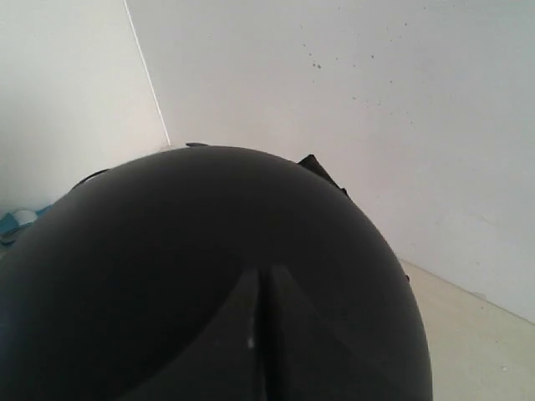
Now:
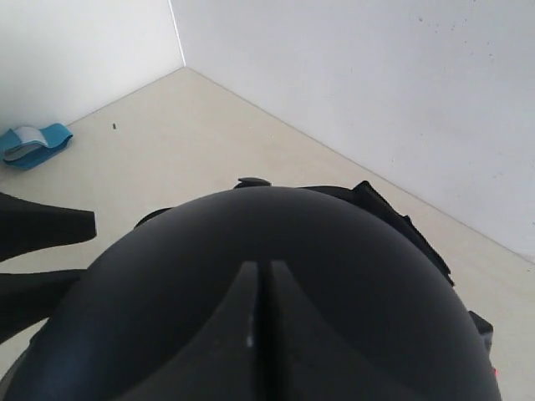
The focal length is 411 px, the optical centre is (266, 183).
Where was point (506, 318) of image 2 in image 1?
[464, 353]
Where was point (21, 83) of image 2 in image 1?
[20, 172]
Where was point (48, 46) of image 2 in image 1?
[45, 138]
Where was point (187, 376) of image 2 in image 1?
on the gripper
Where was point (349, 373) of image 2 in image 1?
on the gripper
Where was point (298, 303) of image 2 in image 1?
on the gripper
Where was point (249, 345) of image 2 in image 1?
on the gripper
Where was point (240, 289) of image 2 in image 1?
on the gripper
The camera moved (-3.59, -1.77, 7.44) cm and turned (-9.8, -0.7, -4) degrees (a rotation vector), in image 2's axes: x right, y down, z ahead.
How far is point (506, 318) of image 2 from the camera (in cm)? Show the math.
In image 1: (464, 353)
Lens distortion: small
Without the rotation = (464, 353) rotated by (9.8, 0.7, 4) degrees = (450, 289)
Shift in x = 450 − 506 = -56 px
Pixels from centre = 450 − 266 = 184 px
Depth = (focal length × move right − pixels from centre × move ahead) / shift = (411 × (-3.59) − 184 × 7.44) / (-56) = (-1475.49 − 1368.96) / (-56) = -2844.45 / (-56) = 50.8 cm
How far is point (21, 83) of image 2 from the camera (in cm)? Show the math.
In image 1: (20, 172)
Lens distortion: small
Without the rotation = (20, 172) rotated by (9.8, 0.7, 4) degrees = (25, 84)
Shift in x = 25 − 21 = 4 px, too small to triangulate
Depth by eye ≈ 73.6 cm
